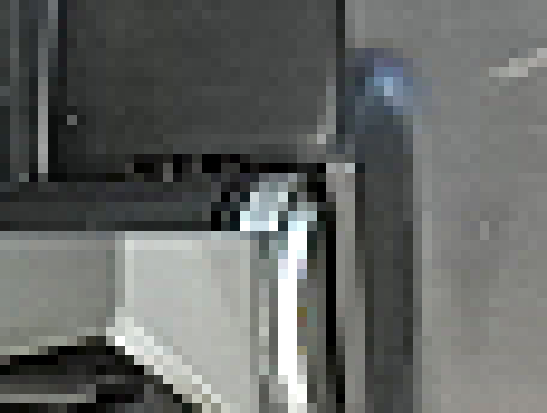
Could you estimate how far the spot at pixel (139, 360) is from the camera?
0.280 m.
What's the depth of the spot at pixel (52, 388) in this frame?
0.267 m.
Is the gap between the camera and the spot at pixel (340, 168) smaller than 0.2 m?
No.
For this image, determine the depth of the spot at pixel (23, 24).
0.474 m.
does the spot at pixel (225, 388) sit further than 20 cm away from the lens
Yes.
